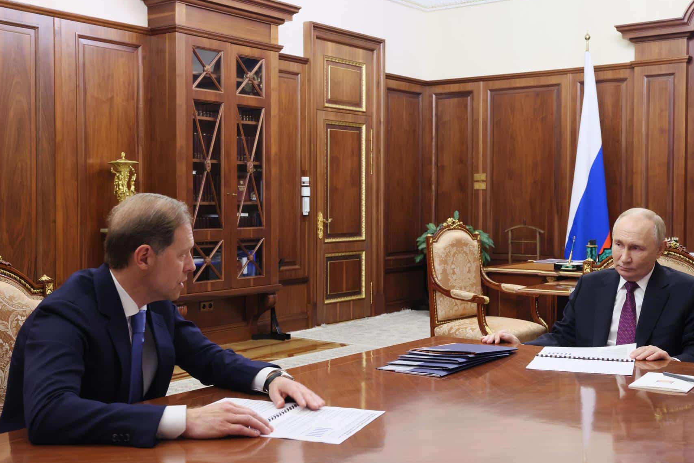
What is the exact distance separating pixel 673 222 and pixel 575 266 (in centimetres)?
257

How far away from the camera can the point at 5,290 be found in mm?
2284

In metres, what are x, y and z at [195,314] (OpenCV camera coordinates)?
(-1.18, 0.64, 6.34)

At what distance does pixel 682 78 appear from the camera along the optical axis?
730cm

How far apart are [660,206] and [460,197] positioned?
7.01 feet

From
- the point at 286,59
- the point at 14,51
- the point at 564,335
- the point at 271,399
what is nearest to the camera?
the point at 271,399

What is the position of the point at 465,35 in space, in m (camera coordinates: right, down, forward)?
(1.29, -2.13, 8.75)

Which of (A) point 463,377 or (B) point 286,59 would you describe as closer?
(A) point 463,377

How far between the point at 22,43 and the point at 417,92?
15.2ft

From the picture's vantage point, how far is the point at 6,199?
5.18m

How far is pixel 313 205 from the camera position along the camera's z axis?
7.63 m

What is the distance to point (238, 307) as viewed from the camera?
6755mm

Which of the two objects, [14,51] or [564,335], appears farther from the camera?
[14,51]

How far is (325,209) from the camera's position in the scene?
7.77 metres

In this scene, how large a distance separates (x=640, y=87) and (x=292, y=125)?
328 centimetres

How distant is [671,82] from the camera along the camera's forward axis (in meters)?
7.38

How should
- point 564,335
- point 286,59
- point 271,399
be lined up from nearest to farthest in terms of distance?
1. point 271,399
2. point 564,335
3. point 286,59

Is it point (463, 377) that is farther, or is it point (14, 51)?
point (14, 51)

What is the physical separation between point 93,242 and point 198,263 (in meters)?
0.77

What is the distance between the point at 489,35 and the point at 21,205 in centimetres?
527

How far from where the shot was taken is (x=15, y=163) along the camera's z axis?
522 centimetres

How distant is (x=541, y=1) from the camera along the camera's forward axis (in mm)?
8207

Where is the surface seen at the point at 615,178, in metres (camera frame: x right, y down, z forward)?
(2.62, -0.51, 7.85)
